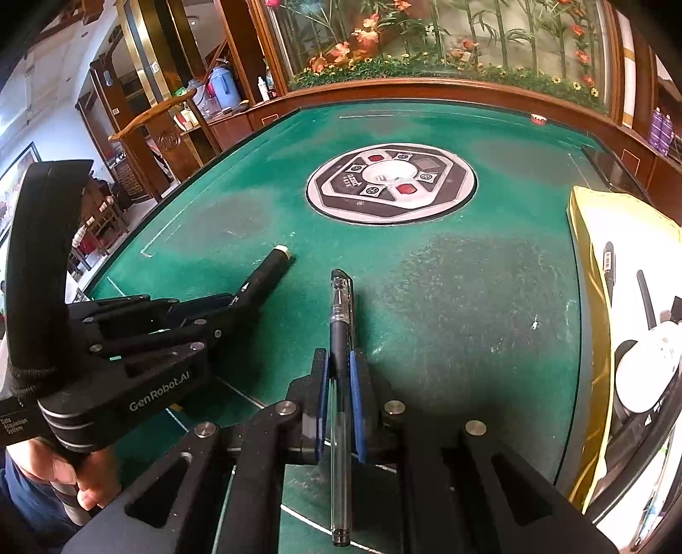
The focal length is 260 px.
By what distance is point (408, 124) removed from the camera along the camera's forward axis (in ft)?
1.27

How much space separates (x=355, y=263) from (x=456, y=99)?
1.18 m

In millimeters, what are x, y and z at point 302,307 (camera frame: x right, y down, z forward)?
(-26, 15, 181)

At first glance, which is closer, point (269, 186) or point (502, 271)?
point (502, 271)

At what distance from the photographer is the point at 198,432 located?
62mm

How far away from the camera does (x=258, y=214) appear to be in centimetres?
27.8

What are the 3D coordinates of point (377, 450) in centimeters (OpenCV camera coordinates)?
(1.1, 4.7, 6.5)

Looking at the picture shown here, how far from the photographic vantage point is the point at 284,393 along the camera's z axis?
143 millimetres

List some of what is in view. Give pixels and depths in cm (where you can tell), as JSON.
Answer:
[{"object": "clear ballpoint pen", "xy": [339, 307]}, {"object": "yellow tray", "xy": [597, 238]}, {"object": "marker", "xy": [273, 268], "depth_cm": 19.3}]

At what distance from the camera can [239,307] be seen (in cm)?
16.5

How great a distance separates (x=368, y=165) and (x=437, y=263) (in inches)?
7.14

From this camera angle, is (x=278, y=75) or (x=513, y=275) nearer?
(x=513, y=275)

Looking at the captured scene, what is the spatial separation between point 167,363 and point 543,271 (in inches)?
9.39

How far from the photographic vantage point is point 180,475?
0.158ft

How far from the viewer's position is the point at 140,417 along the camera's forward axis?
68mm

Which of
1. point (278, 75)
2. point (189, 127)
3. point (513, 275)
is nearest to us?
point (513, 275)

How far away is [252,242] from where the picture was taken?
24.5cm

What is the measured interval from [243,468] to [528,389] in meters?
0.14
